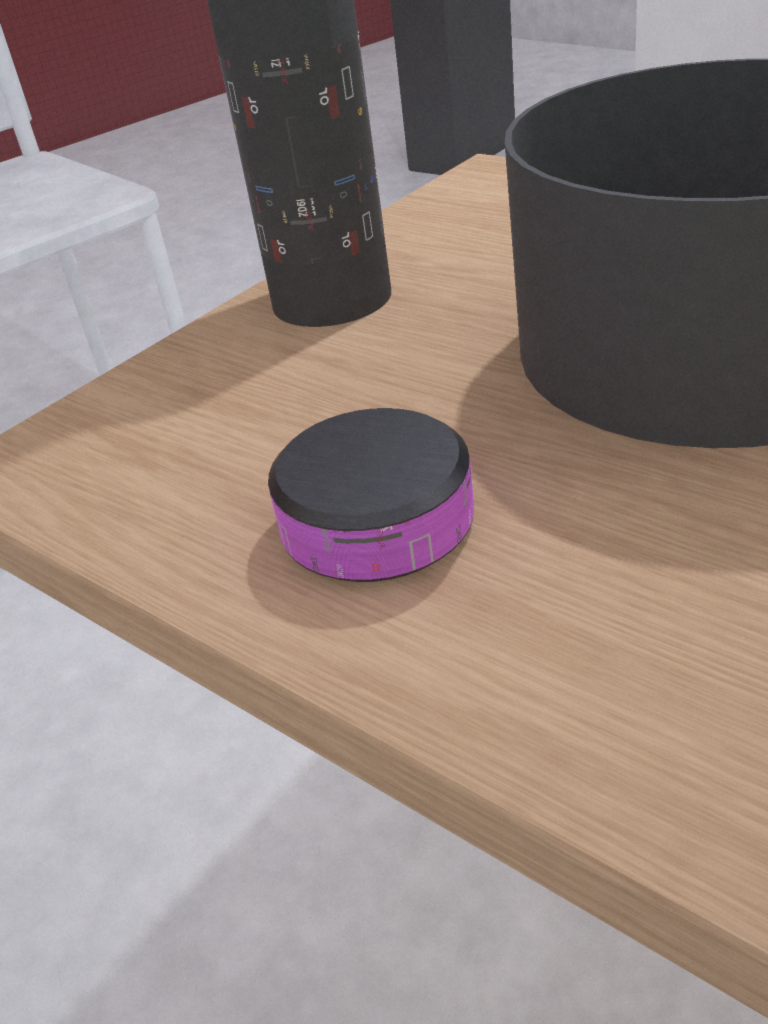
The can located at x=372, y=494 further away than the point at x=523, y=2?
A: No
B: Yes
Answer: A
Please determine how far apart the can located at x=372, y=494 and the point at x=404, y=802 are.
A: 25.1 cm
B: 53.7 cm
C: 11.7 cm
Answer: C
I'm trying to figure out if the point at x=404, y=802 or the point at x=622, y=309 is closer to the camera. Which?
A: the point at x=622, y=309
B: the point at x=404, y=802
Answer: B
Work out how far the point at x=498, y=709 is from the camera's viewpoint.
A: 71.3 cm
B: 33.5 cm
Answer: B
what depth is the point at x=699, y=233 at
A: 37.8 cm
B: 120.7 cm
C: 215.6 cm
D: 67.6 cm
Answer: A
